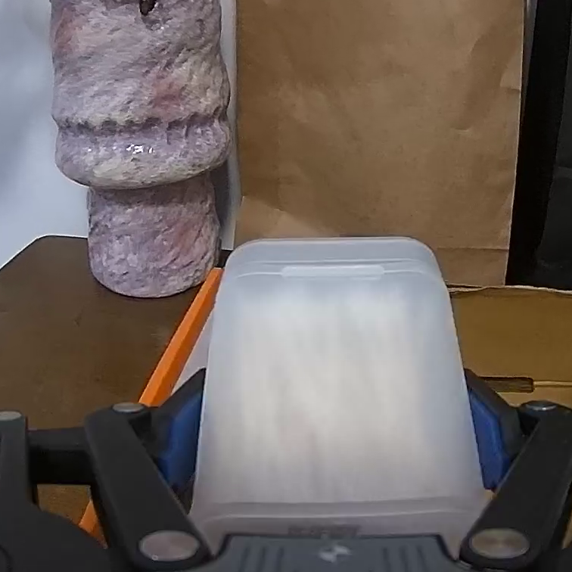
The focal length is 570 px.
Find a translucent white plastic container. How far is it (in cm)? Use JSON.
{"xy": [337, 424], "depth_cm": 11.1}
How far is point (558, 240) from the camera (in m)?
0.35
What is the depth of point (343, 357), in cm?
12.2
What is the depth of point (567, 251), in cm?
35.0
